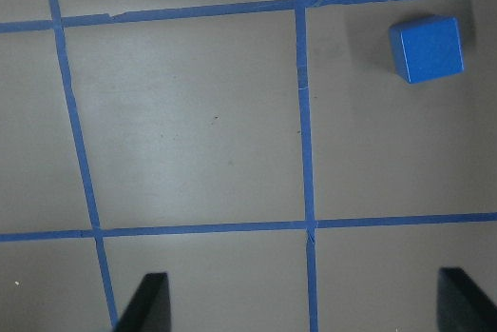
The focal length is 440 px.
how far should the hand go to the side and up or down to be in front of the blue block
Answer:
Right 0.123 m / up 0.101 m
0.18 m forward along the gripper axis — would that still leave it short of the blue block? Yes or no?
Answer:
Yes
